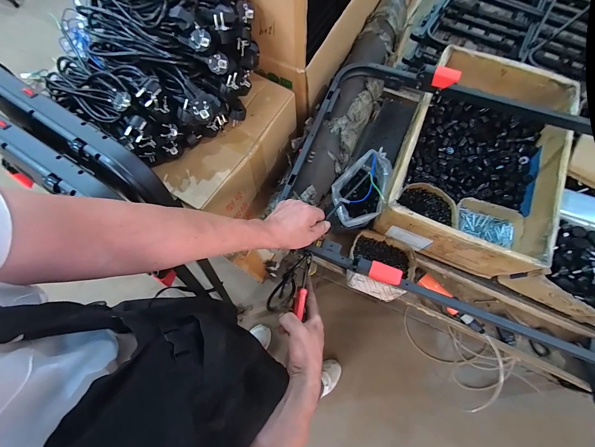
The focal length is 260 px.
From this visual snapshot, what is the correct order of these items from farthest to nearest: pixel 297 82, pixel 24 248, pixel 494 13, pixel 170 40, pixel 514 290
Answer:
pixel 494 13
pixel 514 290
pixel 297 82
pixel 170 40
pixel 24 248

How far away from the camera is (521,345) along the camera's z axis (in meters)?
0.667

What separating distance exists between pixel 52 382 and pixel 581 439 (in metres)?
1.702

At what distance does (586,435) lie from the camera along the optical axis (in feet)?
3.324

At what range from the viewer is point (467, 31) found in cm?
162.6

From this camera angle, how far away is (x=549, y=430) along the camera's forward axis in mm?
1084

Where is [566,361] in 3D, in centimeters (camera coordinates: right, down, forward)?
(67.8, 34.9, 65.4)

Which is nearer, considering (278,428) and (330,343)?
(278,428)

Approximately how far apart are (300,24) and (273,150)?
0.248 m

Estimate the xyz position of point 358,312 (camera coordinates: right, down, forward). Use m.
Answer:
(0.294, 0.432, 1.273)

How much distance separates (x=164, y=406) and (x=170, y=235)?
0.641 feet

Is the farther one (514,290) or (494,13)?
(494,13)

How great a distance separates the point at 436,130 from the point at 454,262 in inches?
14.90

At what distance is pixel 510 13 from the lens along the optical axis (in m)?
1.579

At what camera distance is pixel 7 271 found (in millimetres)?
239

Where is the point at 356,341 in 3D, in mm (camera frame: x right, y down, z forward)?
(274, 549, 1212)

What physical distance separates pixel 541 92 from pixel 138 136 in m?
0.971

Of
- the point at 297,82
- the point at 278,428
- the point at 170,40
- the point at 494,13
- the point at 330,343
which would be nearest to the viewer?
the point at 278,428

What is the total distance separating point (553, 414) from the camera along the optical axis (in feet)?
3.636

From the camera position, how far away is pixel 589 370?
2.041 feet

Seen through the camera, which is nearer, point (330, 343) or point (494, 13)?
point (330, 343)

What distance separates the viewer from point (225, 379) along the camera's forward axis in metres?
0.415

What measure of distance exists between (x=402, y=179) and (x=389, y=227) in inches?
4.79
